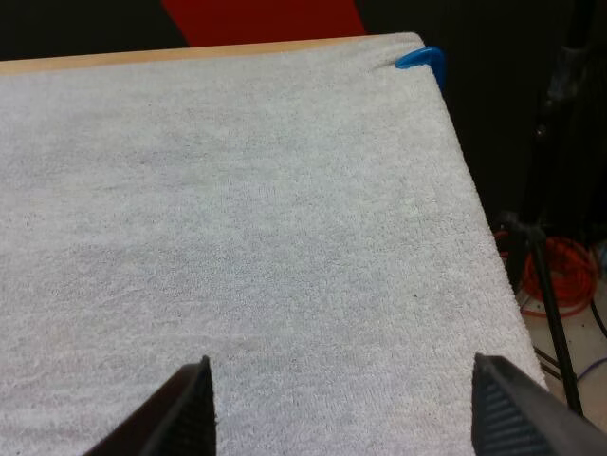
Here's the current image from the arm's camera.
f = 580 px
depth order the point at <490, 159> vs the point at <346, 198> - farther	The point at <490, 159>.
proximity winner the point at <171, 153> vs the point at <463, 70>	The point at <171, 153>.
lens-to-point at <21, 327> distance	415 millimeters.
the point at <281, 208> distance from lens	496 millimeters.
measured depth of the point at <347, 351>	392 millimeters.
